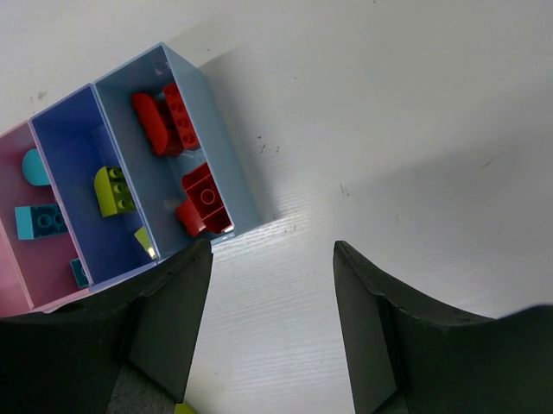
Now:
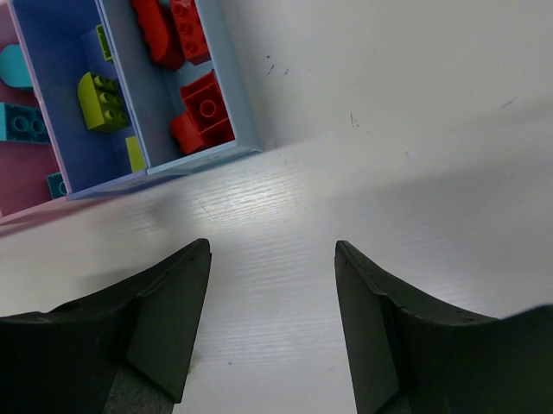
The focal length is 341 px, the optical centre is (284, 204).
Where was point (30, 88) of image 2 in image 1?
[49, 186]
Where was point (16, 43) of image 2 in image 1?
[35, 148]
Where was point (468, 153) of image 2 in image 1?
[455, 213]
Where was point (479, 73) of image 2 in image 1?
[456, 138]
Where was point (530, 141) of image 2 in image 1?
[513, 197]
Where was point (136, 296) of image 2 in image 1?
on the gripper
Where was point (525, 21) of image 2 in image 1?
[492, 88]
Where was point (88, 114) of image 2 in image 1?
[103, 204]
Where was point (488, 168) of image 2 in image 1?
[476, 225]
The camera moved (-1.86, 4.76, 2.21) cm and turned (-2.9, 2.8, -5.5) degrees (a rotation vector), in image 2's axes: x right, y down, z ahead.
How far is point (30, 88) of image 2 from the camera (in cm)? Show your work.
In image 1: (49, 186)
Lens distortion: small
Corrected for the turn = (49, 186) rotated by (2.9, -2.8, 5.5) degrees = (26, 143)
Shift in y = 143 - 88 = 55 px
Pixels from centre = 143 - 204 = -61 px
Depth = (focal length * move down - pixels from centre * move ahead) / shift = (341 * 4.76 - (-61) * 2.21) / 55 = (1623.16 - (-134.81)) / 55 = 1757.97 / 55 = 32.0 cm
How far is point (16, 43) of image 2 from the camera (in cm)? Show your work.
In image 1: (35, 148)
Lens distortion: small
Corrected for the turn = (35, 148) rotated by (2.9, -2.8, 5.5) degrees = (13, 102)
Shift in y = 102 - 43 = 59 px
Pixels from centre = 102 - 204 = -102 px
Depth = (focal length * move down - pixels from centre * move ahead) / shift = (341 * 4.76 - (-102) * 2.21) / 59 = (1623.16 - (-225.42)) / 59 = 1848.58 / 59 = 31.3 cm
